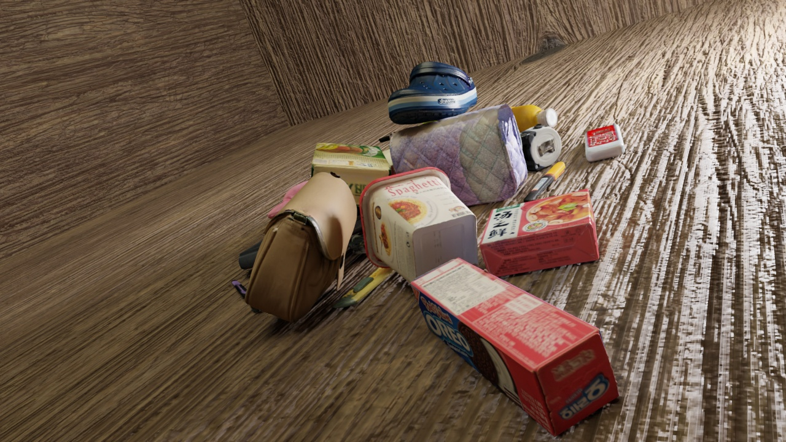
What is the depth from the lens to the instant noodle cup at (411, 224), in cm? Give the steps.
Opposite edges: (361, 224), (476, 224)
Actual span parallel to the image plane ≈ 13.2 cm
Apparent span = 476 - 361 = 115 px
Focal length ≈ 560 px
Depth = focal length · actual span / apparent span = 560 · 13.2 / 115 = 64.3 cm
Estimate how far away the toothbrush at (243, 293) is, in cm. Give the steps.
Opposite edges: (234, 280), (258, 313)
Actual span parallel to the image plane ≈ 6.0 cm
Apparent span = √((258 - 234)² + (313 - 280)²) = 41 px
Depth = focal length · actual span / apparent span = 560 · 6.0 / 41 = 82.0 cm
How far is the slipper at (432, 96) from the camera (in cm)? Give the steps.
Opposite edges: (387, 103), (475, 87)
Actual span parallel to the image plane ≈ 14.7 cm
Apparent span = √((475 - 387)² + (103 - 87)²) = 89 px
Depth = focal length · actual span / apparent span = 560 · 14.7 / 89 = 92.5 cm
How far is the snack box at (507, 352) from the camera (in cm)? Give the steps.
Opposite edges: (438, 266), (602, 406)
Actual span parallel to the image plane ≈ 17.1 cm
Apparent span = √((602 - 438)² + (406 - 266)²) = 216 px
Depth = focal length · actual span / apparent span = 560 · 17.1 / 216 = 44.3 cm
